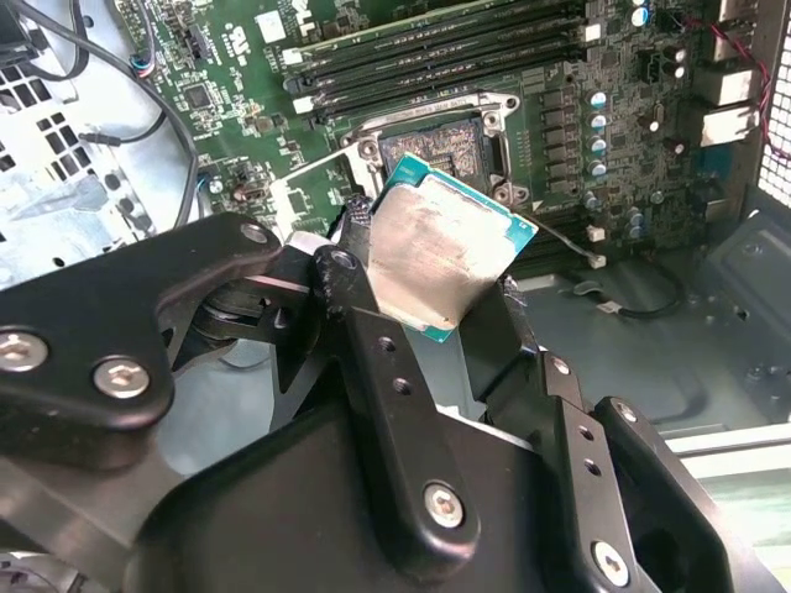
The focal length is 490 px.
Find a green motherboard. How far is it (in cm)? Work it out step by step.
Position in the image: (545, 101)
Opposite edges: (190, 128), (681, 128)
Span in pixels = 681 - 190 = 491 px
True span ≈ 28.0 cm
Depth = focal length × true span / span in pixels = 490 × 28.0 / 491 = 27.9 cm
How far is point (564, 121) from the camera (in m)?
0.274
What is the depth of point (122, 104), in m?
0.286
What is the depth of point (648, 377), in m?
0.251
